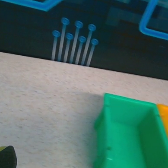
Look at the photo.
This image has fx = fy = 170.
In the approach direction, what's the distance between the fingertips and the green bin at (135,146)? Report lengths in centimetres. 20.8 centimetres
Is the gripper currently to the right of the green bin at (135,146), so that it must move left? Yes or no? no
